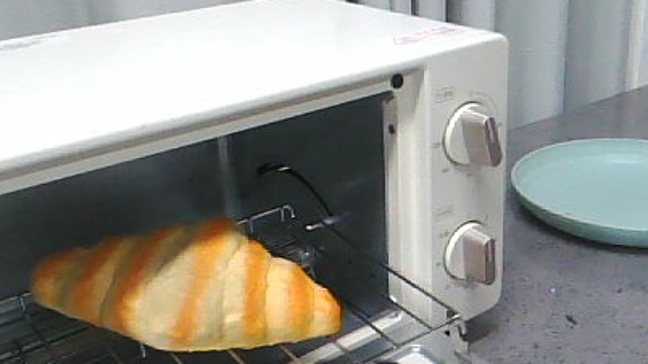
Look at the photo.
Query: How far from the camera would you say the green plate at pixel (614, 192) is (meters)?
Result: 0.706 meters
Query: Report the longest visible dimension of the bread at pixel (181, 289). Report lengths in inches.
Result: 5.8 inches
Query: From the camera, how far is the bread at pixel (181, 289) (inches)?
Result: 15.0 inches
